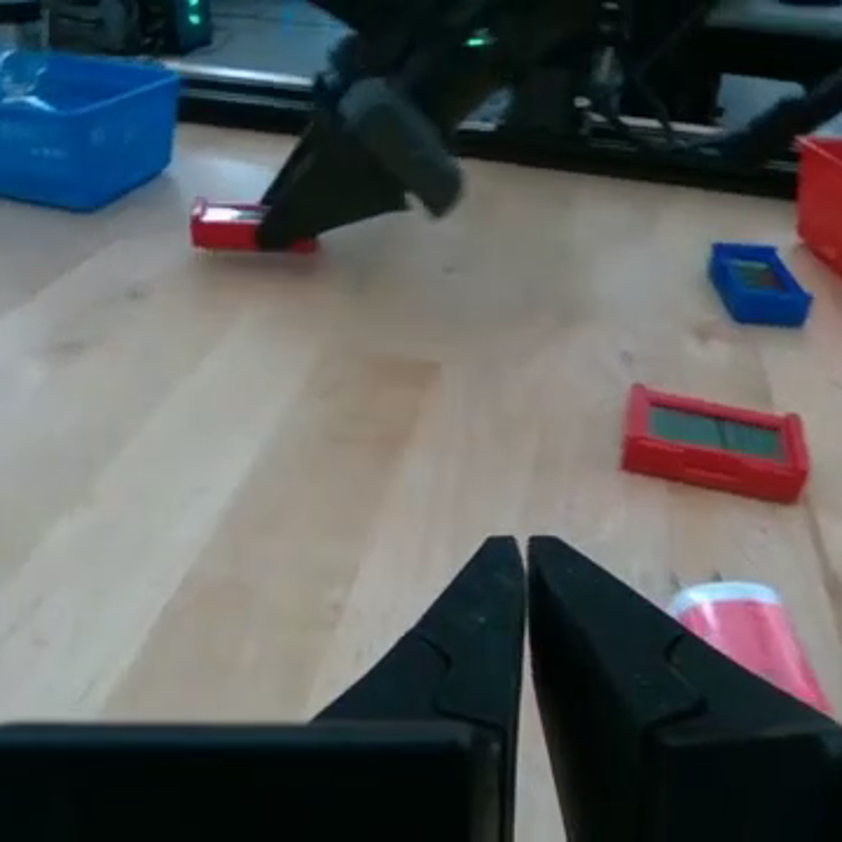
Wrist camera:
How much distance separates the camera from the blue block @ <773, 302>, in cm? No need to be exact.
36 centimeters.
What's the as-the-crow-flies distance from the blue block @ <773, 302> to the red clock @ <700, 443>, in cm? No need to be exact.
14 centimeters.
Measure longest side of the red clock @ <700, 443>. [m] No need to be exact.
0.06 meters.
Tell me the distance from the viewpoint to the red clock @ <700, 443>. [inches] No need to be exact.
10 inches.
